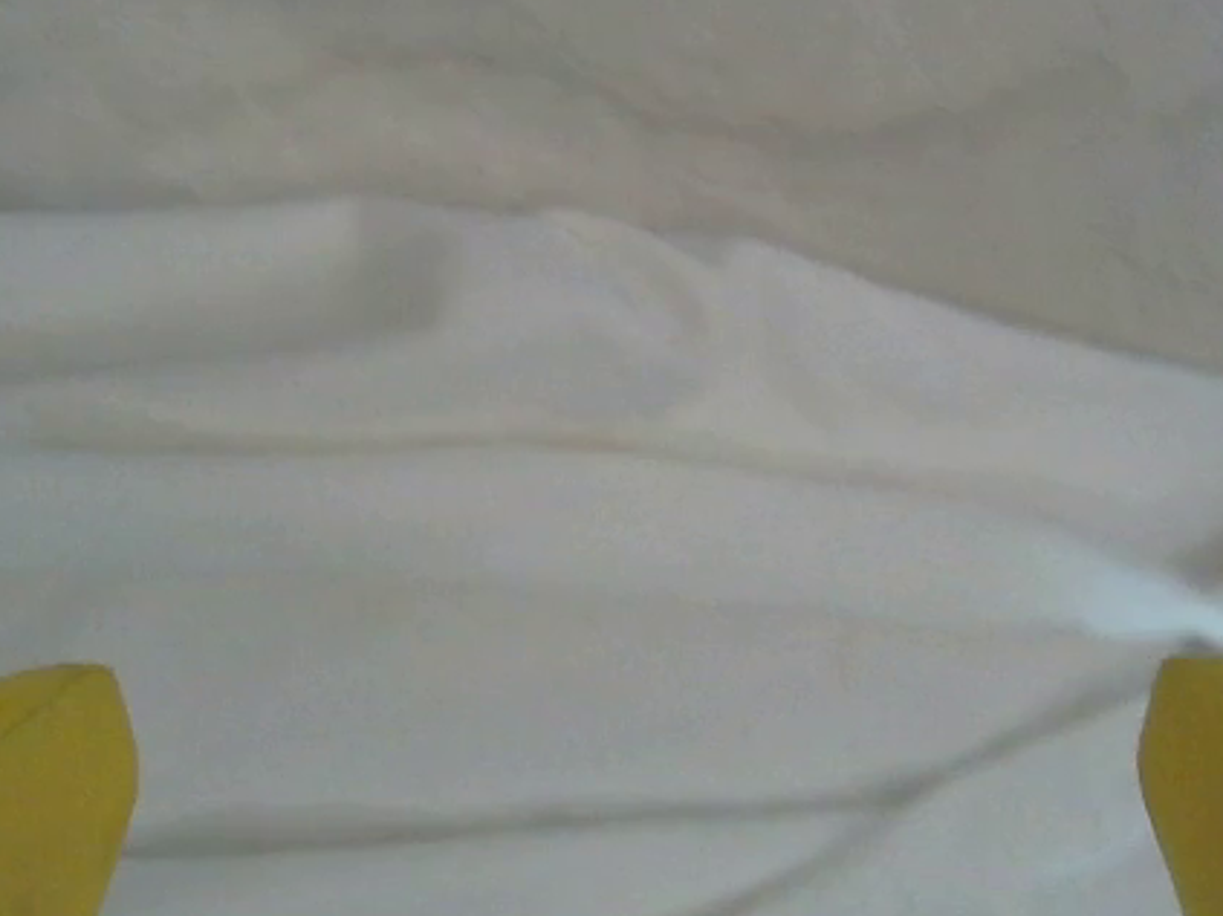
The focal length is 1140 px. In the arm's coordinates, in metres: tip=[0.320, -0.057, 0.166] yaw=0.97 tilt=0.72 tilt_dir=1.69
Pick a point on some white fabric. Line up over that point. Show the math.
White fabric: pixel (588, 599)
Where the gripper would land: (215, 480)
Error right in the picture: about 0.081 m
Error up in the picture: about -0.035 m
Picture right, in the arm's axes = (cos(yaw), sin(yaw)) = (cos(0.97), sin(0.97)) = (0.565, 0.825)
Picture up, in the arm's axes = (-sin(yaw), cos(yaw)) = (-0.825, 0.565)
Move = error right * picture right + error up * picture up = 0.081 * (0.565, 0.825) + (-0.035) * (-0.825, 0.565) = (0.075, 0.047) m
Goal = tip + move = (0.320, -0.057) + (0.075, 0.047) = (0.395, -0.010) m
Length of the move = sqrt(0.075^2 + 0.047^2) = 0.089 m
Already lined up (within 0.02 m)? 0.089 >= 0.02, so no
